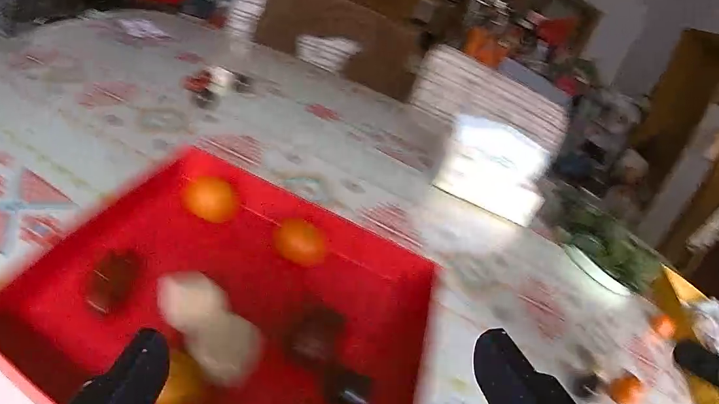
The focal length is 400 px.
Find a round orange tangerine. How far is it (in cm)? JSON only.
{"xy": [209, 199], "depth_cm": 29.9}
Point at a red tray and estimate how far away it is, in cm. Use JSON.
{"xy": [38, 328], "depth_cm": 18.7}
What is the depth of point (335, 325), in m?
0.244
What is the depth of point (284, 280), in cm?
29.0
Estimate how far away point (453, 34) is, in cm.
265.2
